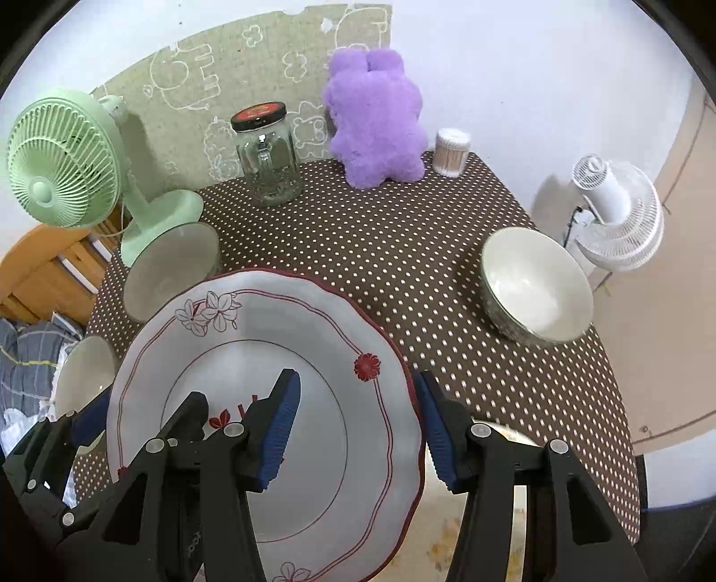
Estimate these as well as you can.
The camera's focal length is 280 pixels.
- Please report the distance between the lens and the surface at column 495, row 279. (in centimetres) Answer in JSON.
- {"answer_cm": 24}
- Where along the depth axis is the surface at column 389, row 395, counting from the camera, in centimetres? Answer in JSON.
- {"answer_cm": 11}
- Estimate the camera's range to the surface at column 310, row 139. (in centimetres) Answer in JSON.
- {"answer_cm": 40}
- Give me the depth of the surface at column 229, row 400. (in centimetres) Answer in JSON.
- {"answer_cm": 14}
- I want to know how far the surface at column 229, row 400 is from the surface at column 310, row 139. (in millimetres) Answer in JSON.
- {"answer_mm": 423}
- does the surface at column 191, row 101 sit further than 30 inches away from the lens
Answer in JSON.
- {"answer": false}
